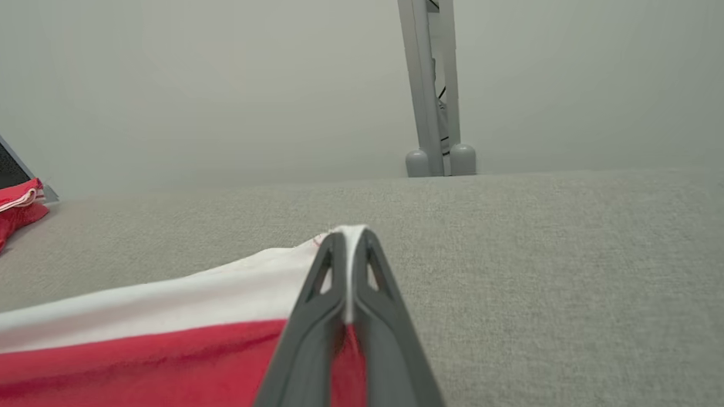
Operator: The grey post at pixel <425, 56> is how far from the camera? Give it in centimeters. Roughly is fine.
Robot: 55 centimeters.
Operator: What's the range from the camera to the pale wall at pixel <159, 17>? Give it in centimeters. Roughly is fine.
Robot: 60 centimeters.
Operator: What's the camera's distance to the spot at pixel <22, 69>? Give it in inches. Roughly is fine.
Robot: 28 inches.
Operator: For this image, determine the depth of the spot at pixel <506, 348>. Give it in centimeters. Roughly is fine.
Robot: 20 centimeters.
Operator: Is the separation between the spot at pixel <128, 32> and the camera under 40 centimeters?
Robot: Nope.
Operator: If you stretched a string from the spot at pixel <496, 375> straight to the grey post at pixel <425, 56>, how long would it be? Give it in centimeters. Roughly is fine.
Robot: 47 centimeters.
